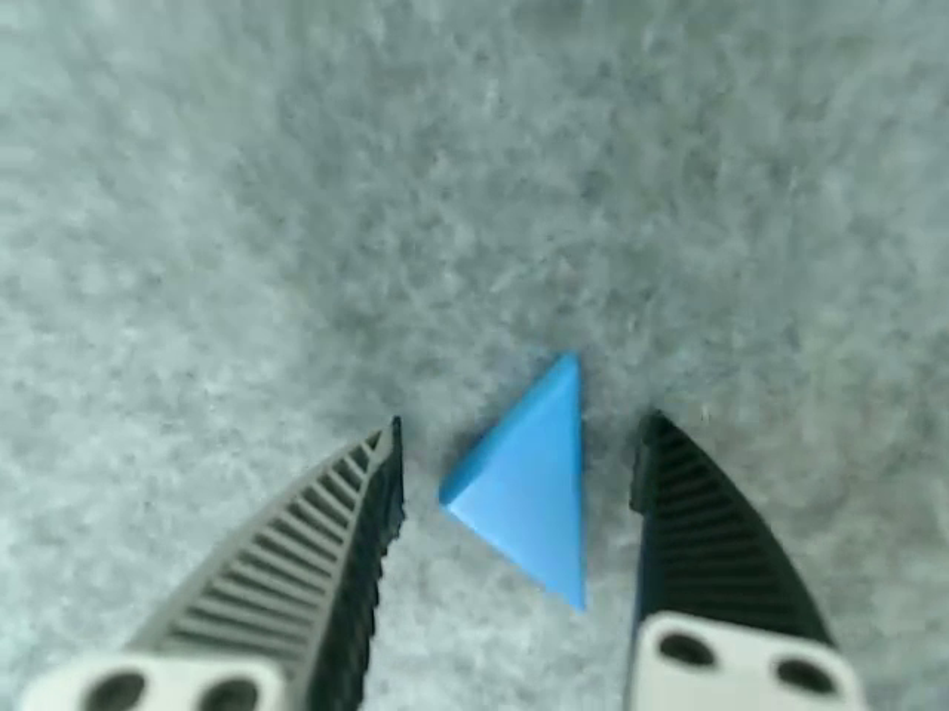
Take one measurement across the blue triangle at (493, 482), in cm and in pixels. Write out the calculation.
True size ≈ 2.5 cm
Edges: (440, 484), (581, 481)
Apparent size = √((581 - 440)² + (484 - 481)²) = 141 px
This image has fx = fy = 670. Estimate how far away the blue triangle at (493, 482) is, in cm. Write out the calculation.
Depth = focal length · true size / apparent size = 670 · 2.5 / 141 = 11.9 cm
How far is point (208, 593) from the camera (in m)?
0.084
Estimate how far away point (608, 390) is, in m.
0.116
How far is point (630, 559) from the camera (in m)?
0.132
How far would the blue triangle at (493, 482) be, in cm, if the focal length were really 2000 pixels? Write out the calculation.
Depth = focal length · true size / apparent size = 2000 · 2.5 / 141 = 35.5 cm
